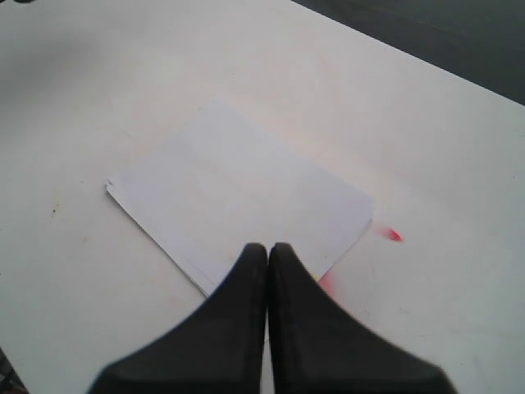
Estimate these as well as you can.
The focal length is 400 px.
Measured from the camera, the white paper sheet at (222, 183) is 57.0 centimeters away.
